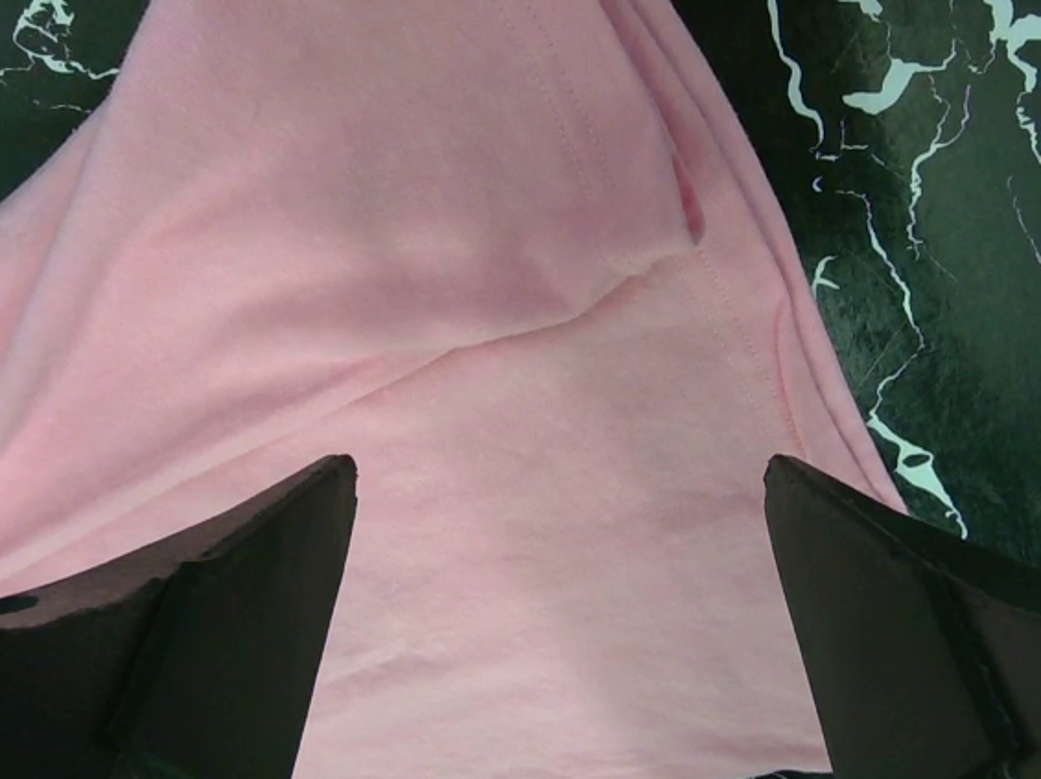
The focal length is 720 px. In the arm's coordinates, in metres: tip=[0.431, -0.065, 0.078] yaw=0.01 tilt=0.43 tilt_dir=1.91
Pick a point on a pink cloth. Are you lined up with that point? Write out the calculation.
Pink cloth: at (408, 201)
Going straight down, the gripper lands at: (593, 344)
Error right in the image ≈ -0.049 m
Error up in the image ≈ 0.042 m
Image right, in the arm's axes = (cos(yaw), sin(yaw)) = (cos(0.01), sin(0.01)) = (1.000, 0.010)
Image up, in the arm's axes = (-sin(yaw), cos(yaw)) = (-0.010, 1.000)
Move = error right × image right + error up × image up = -0.049 × (1.000, 0.010) + 0.042 × (-0.010, 1.000) = (-0.049, 0.042) m
New position = tip + move = (0.431, -0.065) + (-0.049, 0.042) = (0.382, -0.023) m
Distance to move = √((-0.049)² + 0.042²) = 0.065 m
Lined up (within 0.02 m)? 0.065 ≥ 0.02, so no
